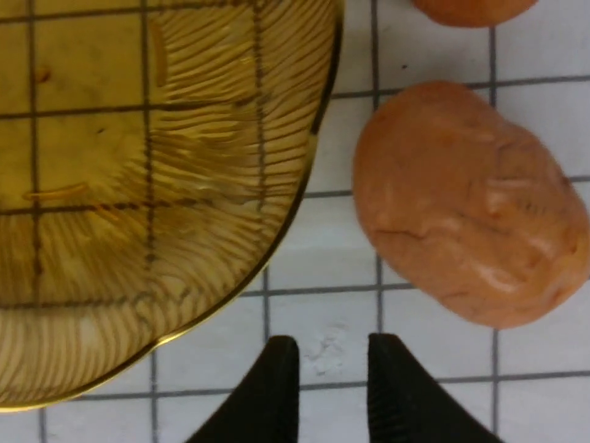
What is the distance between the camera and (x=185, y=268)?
0.225m

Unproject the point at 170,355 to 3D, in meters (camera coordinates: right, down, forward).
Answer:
(-0.053, 0.057, 0.238)

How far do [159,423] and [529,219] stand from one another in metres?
0.170

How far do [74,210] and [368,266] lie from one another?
126 millimetres

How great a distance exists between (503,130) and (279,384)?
126 millimetres

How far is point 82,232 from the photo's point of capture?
0.238 metres

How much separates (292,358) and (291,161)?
0.132 meters

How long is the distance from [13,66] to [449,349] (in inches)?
8.59

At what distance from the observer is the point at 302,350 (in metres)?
0.236

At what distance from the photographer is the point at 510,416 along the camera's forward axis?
9.21 inches

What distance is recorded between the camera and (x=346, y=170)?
0.235 meters

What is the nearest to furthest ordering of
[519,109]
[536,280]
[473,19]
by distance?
1. [536,280]
2. [473,19]
3. [519,109]

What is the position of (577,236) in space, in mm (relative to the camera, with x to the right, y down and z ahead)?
(92, 5, 179)

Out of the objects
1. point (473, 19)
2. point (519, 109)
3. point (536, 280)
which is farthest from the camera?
point (519, 109)

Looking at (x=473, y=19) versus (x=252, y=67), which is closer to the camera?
(x=473, y=19)

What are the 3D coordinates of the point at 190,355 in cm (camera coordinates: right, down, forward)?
(-4.4, 5.7, 23.8)

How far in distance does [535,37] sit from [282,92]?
108 millimetres

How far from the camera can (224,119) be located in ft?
0.769

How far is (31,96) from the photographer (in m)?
0.239

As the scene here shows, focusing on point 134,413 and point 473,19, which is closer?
point 473,19

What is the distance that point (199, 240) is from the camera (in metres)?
0.228

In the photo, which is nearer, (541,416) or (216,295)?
(216,295)

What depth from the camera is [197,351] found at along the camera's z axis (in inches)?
9.36
